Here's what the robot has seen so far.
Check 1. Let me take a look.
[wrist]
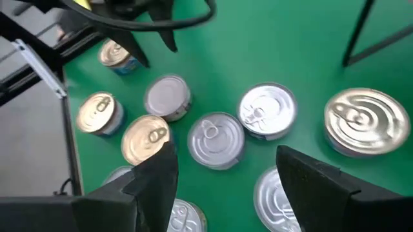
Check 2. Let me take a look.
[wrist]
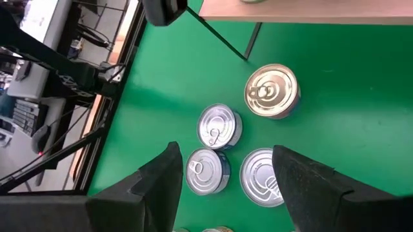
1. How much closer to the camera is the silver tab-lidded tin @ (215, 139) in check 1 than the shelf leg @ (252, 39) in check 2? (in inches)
4.2 inches
